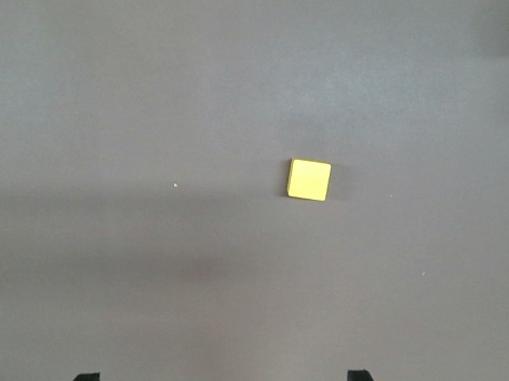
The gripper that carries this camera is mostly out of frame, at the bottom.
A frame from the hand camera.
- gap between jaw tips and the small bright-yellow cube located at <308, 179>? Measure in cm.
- Something like 41.4 cm.
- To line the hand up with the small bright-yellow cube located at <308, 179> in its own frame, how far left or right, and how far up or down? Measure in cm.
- It's 8.8 cm right and 7.7 cm up.
